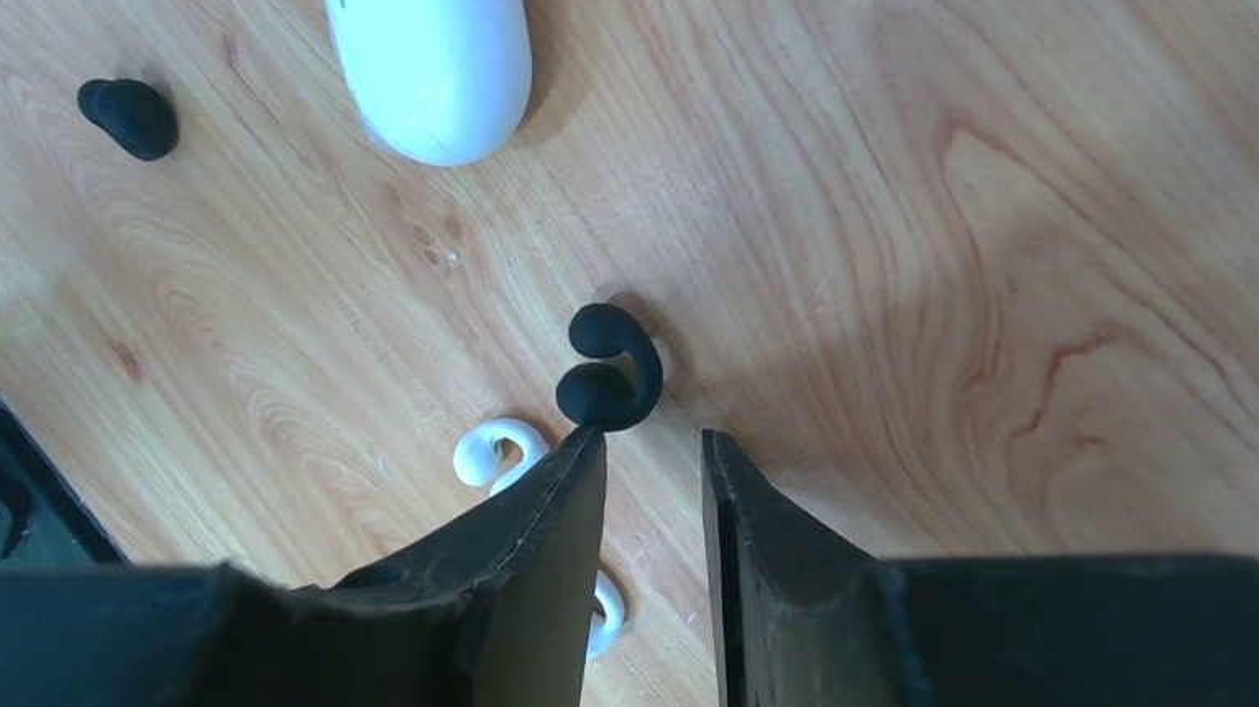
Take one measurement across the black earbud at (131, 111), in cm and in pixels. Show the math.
Physical size ≈ 1.7 cm
Edge pixels: (111, 136), (152, 87)
Size in the image = √((152 - 111)² + (136 - 87)²) = 64 px
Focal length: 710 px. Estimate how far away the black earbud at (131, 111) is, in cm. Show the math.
Depth = focal length · physical size / size in the image = 710 · 1.7 / 64 = 18.9 cm
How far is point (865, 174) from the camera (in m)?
0.12
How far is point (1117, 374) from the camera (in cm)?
11.2
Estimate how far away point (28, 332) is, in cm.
28.5
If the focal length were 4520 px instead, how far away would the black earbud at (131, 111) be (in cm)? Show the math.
Depth = focal length · physical size / size in the image = 4520 · 1.7 / 64 = 120.1 cm
